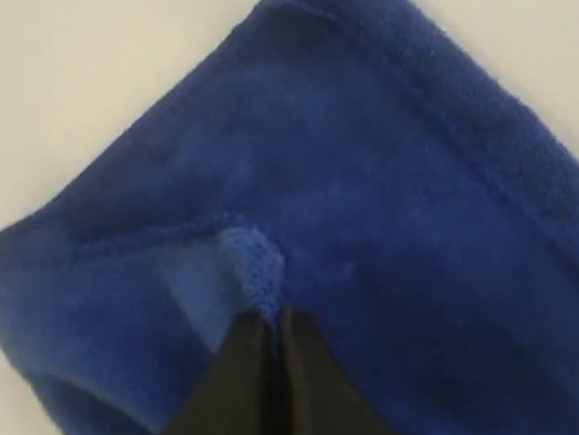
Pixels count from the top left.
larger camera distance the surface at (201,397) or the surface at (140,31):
surface at (140,31)
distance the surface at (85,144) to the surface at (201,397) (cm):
17.2
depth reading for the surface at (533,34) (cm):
20.0
